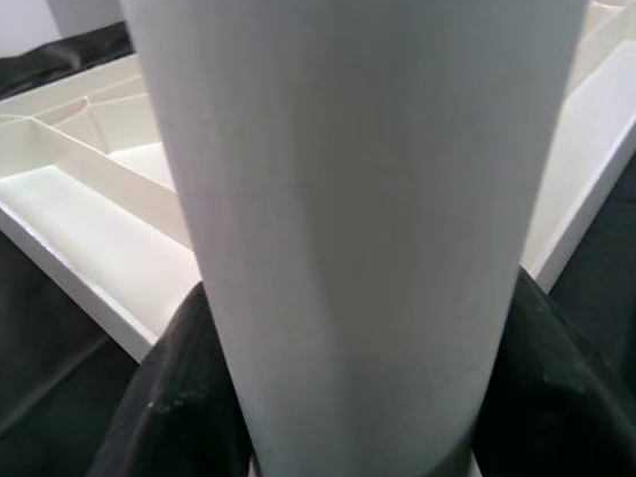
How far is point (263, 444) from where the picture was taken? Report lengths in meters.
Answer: It's about 0.064 m away.
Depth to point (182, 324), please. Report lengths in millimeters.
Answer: The depth is 65 mm.
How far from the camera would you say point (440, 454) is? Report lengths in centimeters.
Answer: About 6.1 cm.
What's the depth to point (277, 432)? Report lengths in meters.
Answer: Estimated at 0.062 m.
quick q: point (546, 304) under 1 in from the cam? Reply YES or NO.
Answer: NO
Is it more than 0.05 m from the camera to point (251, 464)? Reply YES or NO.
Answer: YES
